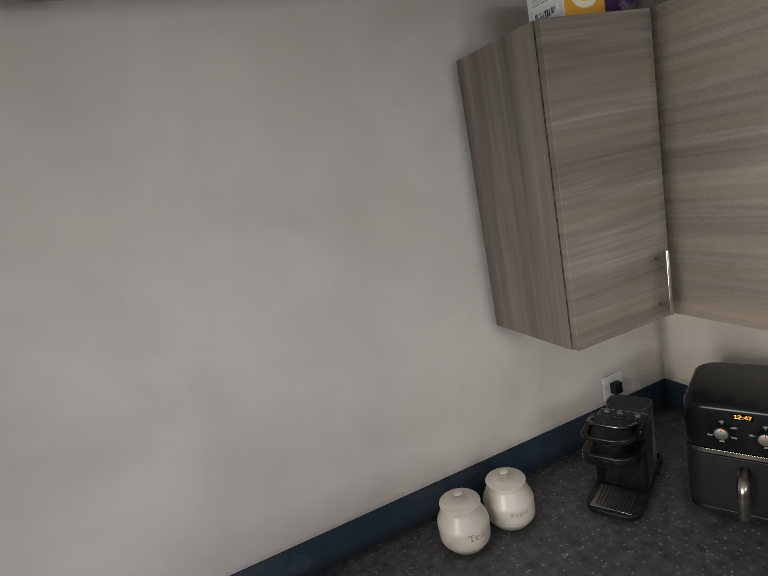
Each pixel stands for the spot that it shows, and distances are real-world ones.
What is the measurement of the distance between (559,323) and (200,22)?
1035 millimetres

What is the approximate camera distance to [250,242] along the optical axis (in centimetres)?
116.5

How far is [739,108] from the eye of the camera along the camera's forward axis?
3.353 ft

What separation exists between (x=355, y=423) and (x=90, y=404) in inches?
24.07

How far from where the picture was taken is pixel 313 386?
4.165 ft

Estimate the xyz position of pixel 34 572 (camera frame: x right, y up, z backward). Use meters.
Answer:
(-0.741, -0.603, -1.078)

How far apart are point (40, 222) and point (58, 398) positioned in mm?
362

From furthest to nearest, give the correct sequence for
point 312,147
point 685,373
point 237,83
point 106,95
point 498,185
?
1. point 685,373
2. point 498,185
3. point 312,147
4. point 237,83
5. point 106,95

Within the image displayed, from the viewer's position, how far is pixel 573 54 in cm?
105.9

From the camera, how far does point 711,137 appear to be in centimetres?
108.8

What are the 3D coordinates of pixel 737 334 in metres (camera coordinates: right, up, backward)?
(1.036, -0.136, -1.490)

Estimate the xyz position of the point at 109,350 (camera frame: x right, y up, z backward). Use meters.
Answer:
(-0.583, -0.133, -1.080)

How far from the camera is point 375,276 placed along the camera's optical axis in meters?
1.297

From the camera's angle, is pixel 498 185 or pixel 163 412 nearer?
pixel 163 412

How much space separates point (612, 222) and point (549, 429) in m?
0.734

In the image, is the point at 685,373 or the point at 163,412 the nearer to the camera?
the point at 163,412

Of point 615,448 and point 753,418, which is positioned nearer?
point 753,418

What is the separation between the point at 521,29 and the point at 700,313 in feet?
2.562

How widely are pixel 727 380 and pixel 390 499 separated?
0.929m

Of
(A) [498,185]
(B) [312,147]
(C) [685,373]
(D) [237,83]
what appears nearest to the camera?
(D) [237,83]

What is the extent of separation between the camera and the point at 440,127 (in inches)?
51.73

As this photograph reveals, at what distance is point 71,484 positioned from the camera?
3.557ft

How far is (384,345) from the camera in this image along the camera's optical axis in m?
1.332
